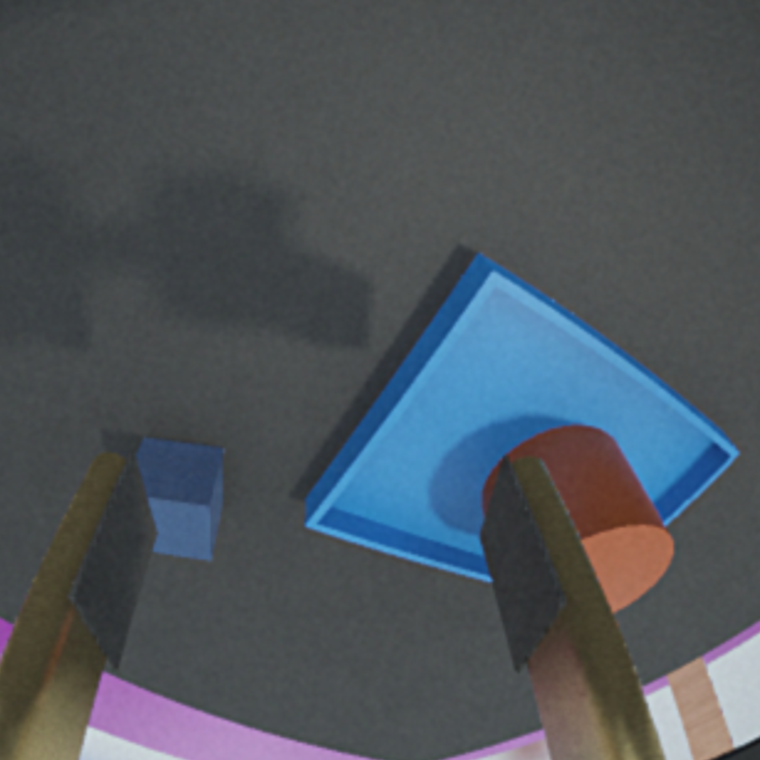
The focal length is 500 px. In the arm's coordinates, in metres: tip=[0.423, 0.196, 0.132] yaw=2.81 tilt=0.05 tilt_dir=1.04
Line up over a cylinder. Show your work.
Cylinder: at (602, 508)
Spot straight below the gripper: (322, 339)
Offset right in the image ≈ 0.082 m
Offset up in the image ≈ -0.029 m
Image right, in the arm's axes = (cos(yaw), sin(yaw)) = (cos(2.81), sin(2.81)) = (-0.946, 0.326)
Image up, in the arm's axes = (-sin(yaw), cos(yaw)) = (-0.326, -0.946)
Move = offset right × image right + offset up × image up = 0.082 × (-0.946, 0.326) + (-0.029) × (-0.326, -0.946) = (-0.068, 0.054) m
New position = tip + move = (0.423, 0.196) + (-0.068, 0.054) = (0.355, 0.250) m
Length of the move = √((-0.068)² + 0.054²) = 0.087 m
Lined up to begin with (within 0.02 m)? 0.087 ≥ 0.02, so no
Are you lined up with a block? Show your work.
Block: at (184, 496)
Spot straight below the gripper: (322, 339)
Offset right in the image ≈ -0.041 m
Offset up in the image ≈ -0.041 m
Image right, in the arm's axes = (cos(yaw), sin(yaw)) = (cos(2.81), sin(2.81)) = (-0.946, 0.326)
Image up, in the arm's axes = (-sin(yaw), cos(yaw)) = (-0.326, -0.946)
Move = offset right × image right + offset up × image up = -0.041 × (-0.946, 0.326) + (-0.041) × (-0.326, -0.946) = (0.052, 0.025) m
New position = tip + move = (0.423, 0.196) + (0.052, 0.025) = (0.475, 0.221) m
Length of the move = √(0.052² + 0.025²) = 0.058 m
Lined up (within 0.02 m)? 0.058 ≥ 0.02, so no
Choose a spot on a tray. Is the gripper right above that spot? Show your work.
Tray: at (493, 414)
Spot straight below the gripper: (322, 339)
Offset right in the image ≈ 0.056 m
Offset up in the image ≈ -0.024 m
Image right, in the arm's axes = (cos(yaw), sin(yaw)) = (cos(2.81), sin(2.81)) = (-0.946, 0.326)
Image up, in the arm's axes = (-sin(yaw), cos(yaw)) = (-0.326, -0.946)
Move = offset right × image right + offset up × image up = 0.056 × (-0.946, 0.326) + (-0.024) × (-0.326, -0.946) = (-0.045, 0.041) m
New position = tip + move = (0.423, 0.196) + (-0.045, 0.041) = (0.378, 0.237) m
Length of the move = √((-0.045)² + 0.041²) = 0.061 m
Lined up (within 0.02 m)? 0.061 ≥ 0.02, so no
